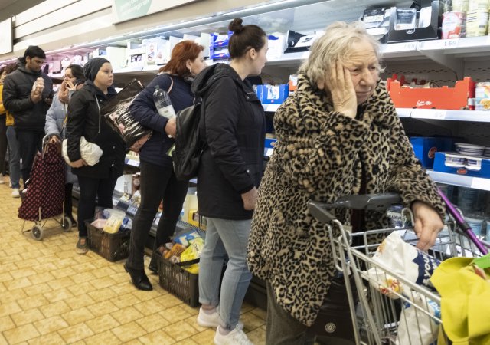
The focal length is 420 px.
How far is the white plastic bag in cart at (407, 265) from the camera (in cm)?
104.5
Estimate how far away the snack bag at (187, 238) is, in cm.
303.1
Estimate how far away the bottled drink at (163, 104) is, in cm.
269.5
